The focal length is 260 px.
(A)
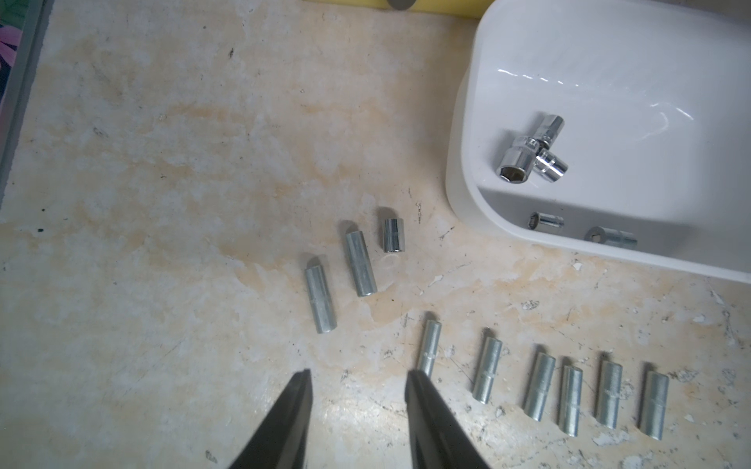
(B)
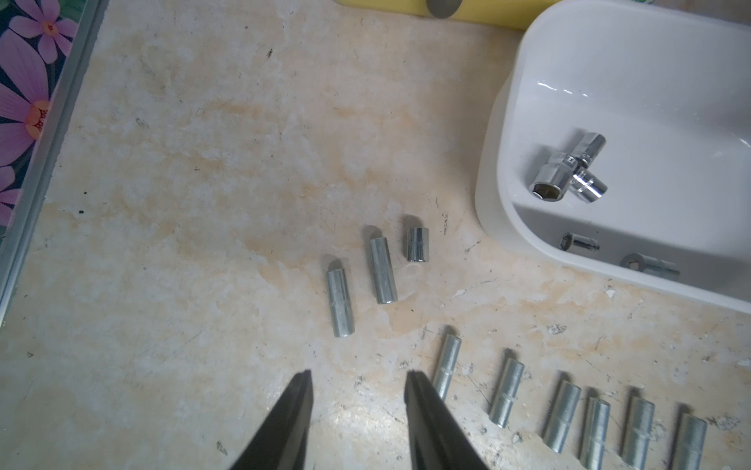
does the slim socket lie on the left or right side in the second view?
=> right
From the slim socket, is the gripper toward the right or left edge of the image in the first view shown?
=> left
